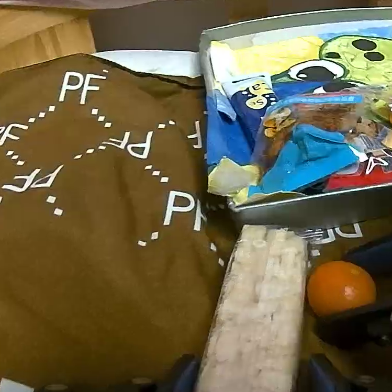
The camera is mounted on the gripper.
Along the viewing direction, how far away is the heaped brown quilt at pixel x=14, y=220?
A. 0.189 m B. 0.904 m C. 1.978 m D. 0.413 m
A. 0.189 m
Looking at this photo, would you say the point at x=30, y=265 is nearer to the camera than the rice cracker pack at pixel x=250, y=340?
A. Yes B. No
B. No
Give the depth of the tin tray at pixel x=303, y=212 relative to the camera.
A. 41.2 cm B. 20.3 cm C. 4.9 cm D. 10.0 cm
B. 20.3 cm
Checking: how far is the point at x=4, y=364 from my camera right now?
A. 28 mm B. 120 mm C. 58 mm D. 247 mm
B. 120 mm
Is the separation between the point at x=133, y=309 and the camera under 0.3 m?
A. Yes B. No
A. Yes
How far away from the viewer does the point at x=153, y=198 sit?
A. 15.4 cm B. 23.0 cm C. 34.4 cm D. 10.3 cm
B. 23.0 cm
